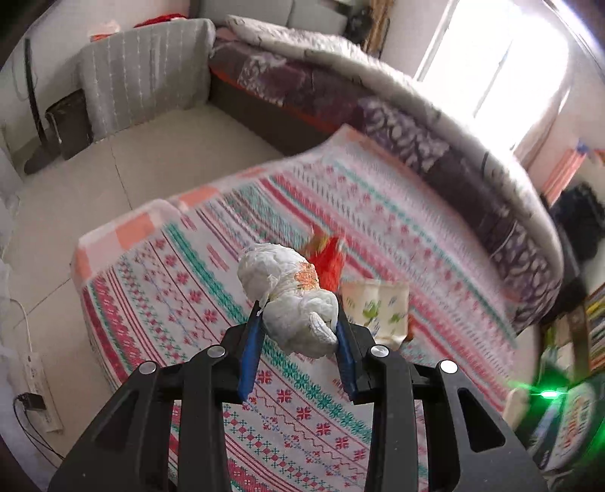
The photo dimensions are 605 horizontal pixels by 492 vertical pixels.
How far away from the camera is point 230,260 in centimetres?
27.0

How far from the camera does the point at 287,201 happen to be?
34.7 cm

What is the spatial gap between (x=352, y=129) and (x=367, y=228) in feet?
1.146

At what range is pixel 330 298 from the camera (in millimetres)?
110

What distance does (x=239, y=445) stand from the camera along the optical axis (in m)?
0.162

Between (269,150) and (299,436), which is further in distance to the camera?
(269,150)

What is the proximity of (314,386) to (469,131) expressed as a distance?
731 millimetres

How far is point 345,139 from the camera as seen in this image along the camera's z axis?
53.5cm

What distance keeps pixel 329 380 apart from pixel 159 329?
18.9 cm

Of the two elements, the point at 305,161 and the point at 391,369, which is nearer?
the point at 391,369

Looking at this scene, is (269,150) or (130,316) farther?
(269,150)

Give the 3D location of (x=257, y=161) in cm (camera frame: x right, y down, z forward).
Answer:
(-15.7, -34.4, 84.0)

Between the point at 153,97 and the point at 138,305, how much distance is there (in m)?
1.104

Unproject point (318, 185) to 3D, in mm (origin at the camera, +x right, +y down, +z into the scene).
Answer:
(35, -111, 385)

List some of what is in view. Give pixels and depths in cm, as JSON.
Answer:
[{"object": "carton", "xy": [376, 310], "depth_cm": 24.5}, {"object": "bed", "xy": [212, 288], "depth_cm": 24.8}, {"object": "wrapper", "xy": [329, 261], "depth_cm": 25.6}]

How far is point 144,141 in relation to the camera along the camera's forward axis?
2.513ft

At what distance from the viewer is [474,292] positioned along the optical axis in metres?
0.334

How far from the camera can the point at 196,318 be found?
0.739ft
